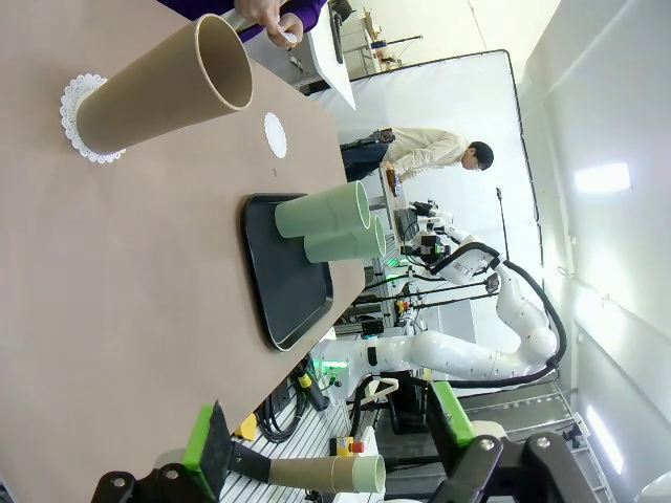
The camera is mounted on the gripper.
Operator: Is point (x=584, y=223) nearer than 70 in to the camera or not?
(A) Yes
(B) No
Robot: B
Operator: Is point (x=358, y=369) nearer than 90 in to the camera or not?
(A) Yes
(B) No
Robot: A
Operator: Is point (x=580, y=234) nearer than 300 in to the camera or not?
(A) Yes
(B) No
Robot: A
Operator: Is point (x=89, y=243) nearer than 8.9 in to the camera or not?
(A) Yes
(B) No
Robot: B
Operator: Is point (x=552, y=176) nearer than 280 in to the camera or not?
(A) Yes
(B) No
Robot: A
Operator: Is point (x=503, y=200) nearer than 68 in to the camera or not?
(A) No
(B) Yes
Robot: A
